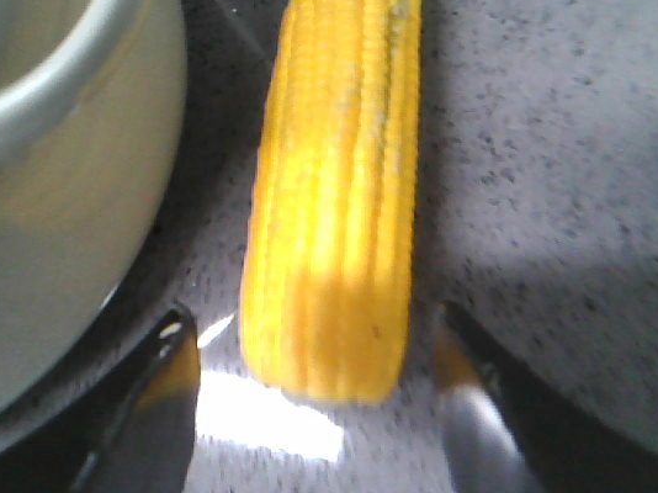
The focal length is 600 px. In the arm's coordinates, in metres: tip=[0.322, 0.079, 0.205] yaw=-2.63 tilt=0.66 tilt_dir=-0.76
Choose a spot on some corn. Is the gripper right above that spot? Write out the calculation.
Corn: at (328, 258)
Spot straight below the gripper: (351, 347)
Offset right in the image ≈ -0.005 m
Offset up in the image ≈ 0.022 m
Image right, in the arm's axes = (cos(yaw), sin(yaw)) = (cos(-2.63), sin(-2.63)) = (-0.872, -0.490)
Image up, in the arm's axes = (-sin(yaw), cos(yaw)) = (0.490, -0.872)
Move = offset right × image right + offset up × image up = -0.005 × (-0.872, -0.490) + 0.022 × (0.490, -0.872) = (0.015, -0.017) m
Goal = tip + move = (0.322, 0.079) + (0.015, -0.017) = (0.337, 0.062) m
Distance to move = √(0.015² + (-0.017)²) = 0.023 m
Lined up (within 0.02 m)? 0.023 ≥ 0.02, so no
